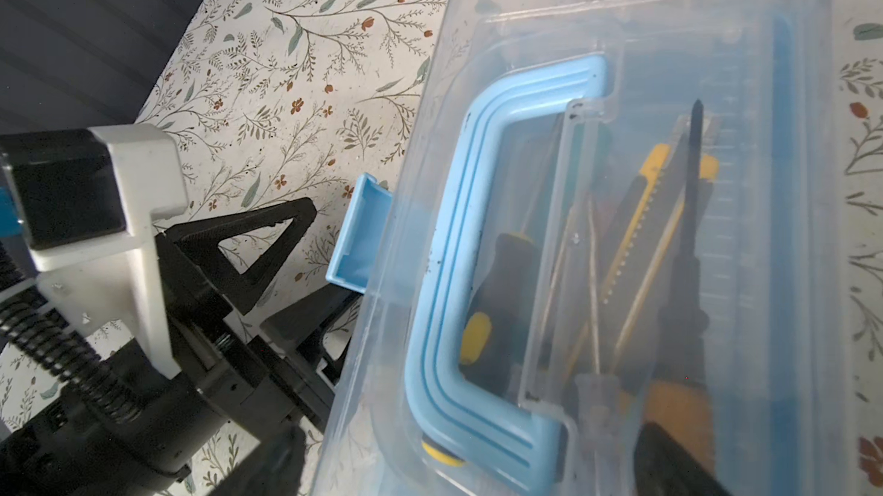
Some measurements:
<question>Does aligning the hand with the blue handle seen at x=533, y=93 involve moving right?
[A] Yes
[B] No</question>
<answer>A</answer>
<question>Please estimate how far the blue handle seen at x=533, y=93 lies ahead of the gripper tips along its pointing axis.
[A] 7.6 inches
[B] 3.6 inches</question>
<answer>B</answer>
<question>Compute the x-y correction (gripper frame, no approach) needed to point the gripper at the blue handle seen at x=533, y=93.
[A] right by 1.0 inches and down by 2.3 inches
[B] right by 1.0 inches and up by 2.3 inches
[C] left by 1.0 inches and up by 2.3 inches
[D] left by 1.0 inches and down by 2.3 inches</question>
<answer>B</answer>
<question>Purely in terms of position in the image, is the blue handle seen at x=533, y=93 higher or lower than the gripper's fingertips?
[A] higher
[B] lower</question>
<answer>A</answer>
